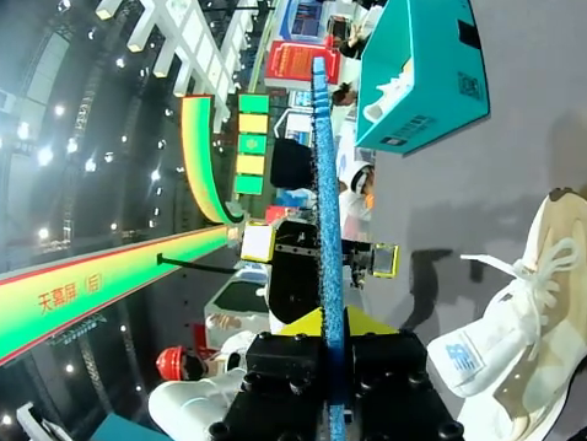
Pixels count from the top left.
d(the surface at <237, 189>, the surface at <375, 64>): 24 feet
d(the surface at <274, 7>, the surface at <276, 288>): 31 feet
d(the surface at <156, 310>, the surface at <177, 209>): 10 feet
